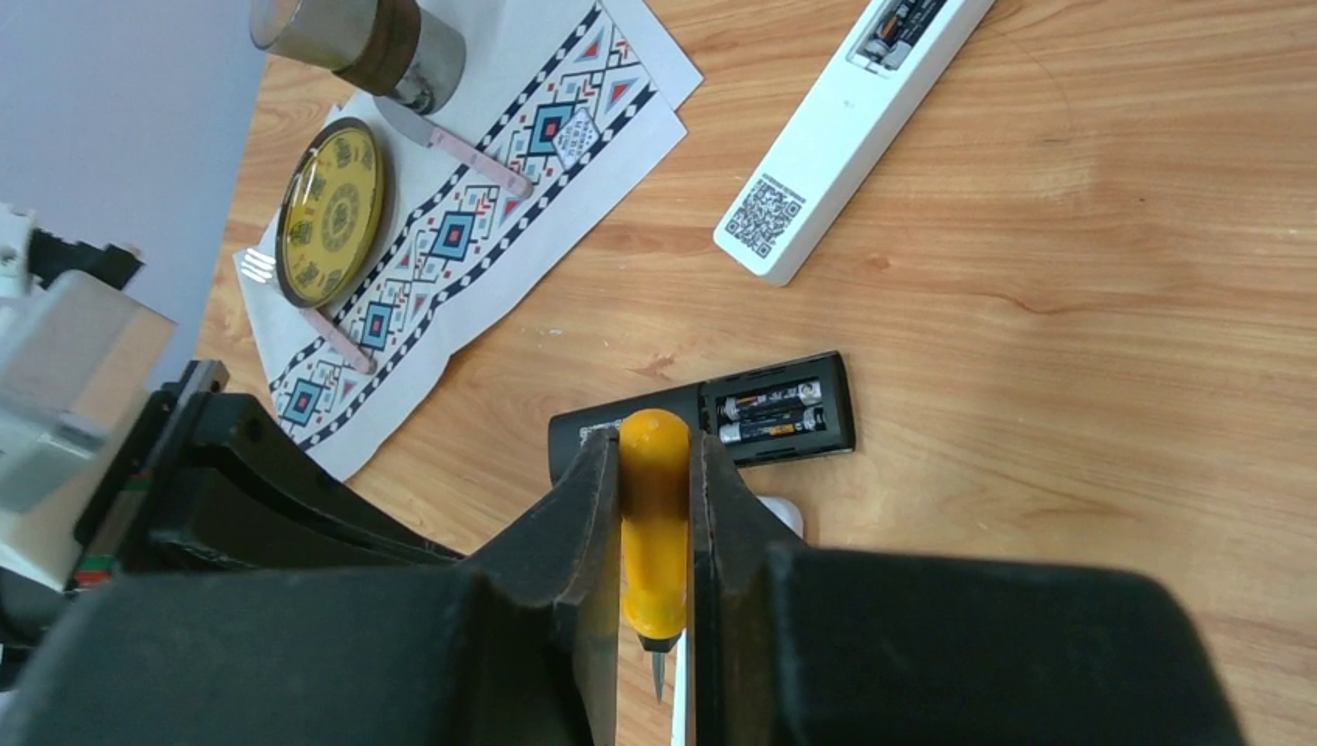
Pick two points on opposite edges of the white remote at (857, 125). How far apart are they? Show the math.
Physical size: about 3.8 cm
Edge pixels: (811, 91), (887, 147)
Size in the image = sqrt((887 - 811)^2 + (147 - 91)^2) = 94 px
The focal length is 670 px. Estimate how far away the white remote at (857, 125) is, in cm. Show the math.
Depth = focal length * physical size / size in the image = 670 * 3.8 / 94 = 27.1 cm
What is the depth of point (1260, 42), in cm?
20.1
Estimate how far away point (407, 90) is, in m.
0.449
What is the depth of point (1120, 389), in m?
0.208
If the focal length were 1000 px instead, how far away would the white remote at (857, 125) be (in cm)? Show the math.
Depth = focal length * physical size / size in the image = 1000 * 3.8 / 94 = 40.4 cm
